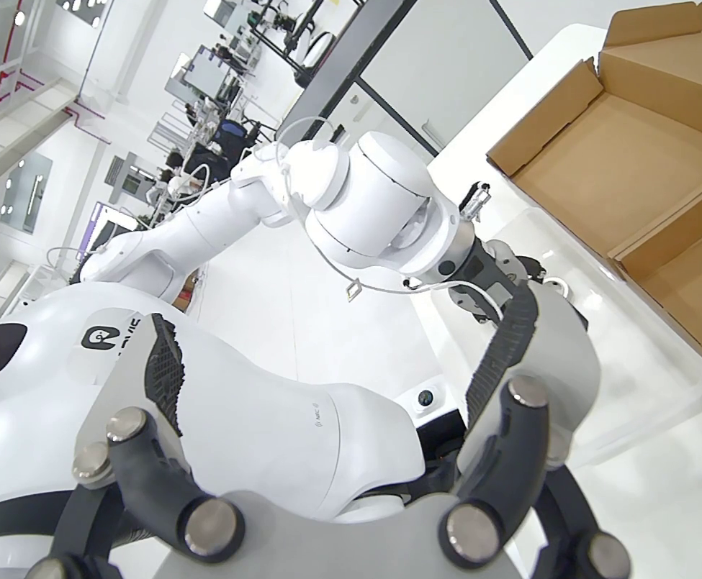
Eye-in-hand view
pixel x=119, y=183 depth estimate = 484.1 centimetres
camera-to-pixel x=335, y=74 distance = 92.8 centimetres
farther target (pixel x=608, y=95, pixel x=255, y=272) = Pixel x=255, y=272
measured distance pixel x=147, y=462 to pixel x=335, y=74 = 106.1 centimetres
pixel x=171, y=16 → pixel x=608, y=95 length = 539.4 centimetres
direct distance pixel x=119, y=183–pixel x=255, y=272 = 289.9 centimetres
